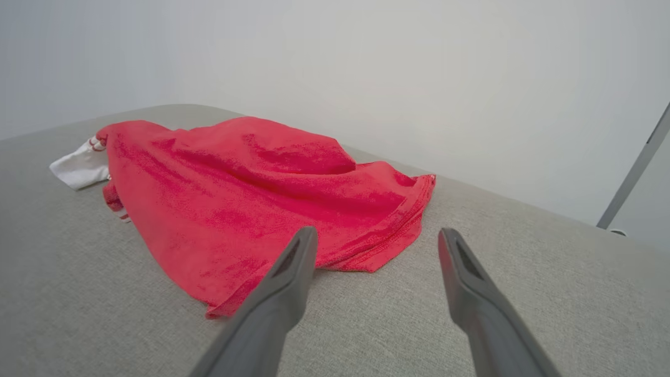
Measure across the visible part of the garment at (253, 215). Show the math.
True span ≈ 25.2 cm
Edges: (131, 220), (422, 209)
Apparent span = √((422 − 131)² + (220 − 209)²) = 291 px
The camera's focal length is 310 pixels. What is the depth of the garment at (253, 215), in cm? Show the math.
Depth = focal length × true span / apparent span = 310 × 25.2 / 291 = 26.8 cm
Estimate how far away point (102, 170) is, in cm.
32.6
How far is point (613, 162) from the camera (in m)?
0.54
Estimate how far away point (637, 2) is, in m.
0.42
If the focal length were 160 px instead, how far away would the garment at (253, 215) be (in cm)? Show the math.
Depth = focal length × true span / apparent span = 160 × 25.2 / 291 = 13.9 cm
